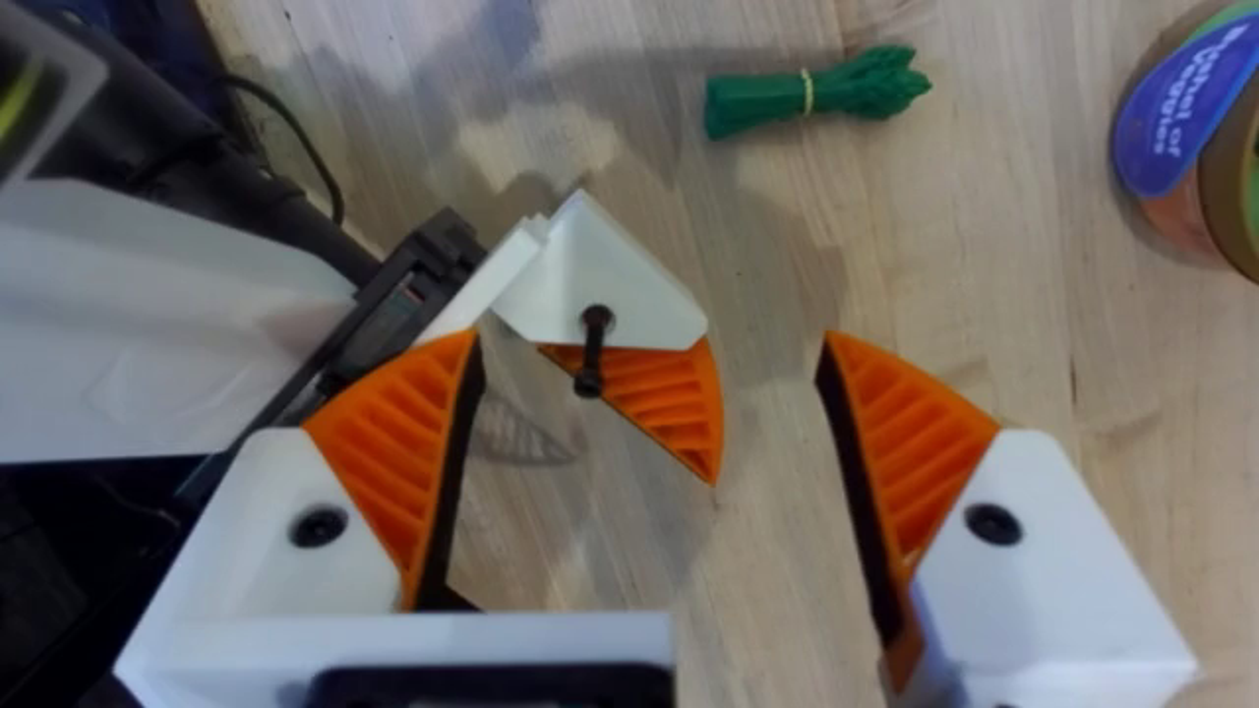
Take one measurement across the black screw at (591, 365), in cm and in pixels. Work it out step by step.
Physical size ≈ 2.7 cm
Edges: (588, 398), (598, 306)
Apparent size = sqrt((598 - 588)^2 + (398 - 306)^2) = 93 px
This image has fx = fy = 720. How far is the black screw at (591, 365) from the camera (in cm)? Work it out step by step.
Depth = focal length * physical size / apparent size = 720 * 2.7 / 93 = 20.9 cm
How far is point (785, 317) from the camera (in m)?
0.392
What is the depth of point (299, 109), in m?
0.357
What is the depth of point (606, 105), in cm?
35.6
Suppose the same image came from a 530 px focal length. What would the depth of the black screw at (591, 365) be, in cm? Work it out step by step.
Depth = focal length * physical size / apparent size = 530 * 2.7 / 93 = 15.4 cm
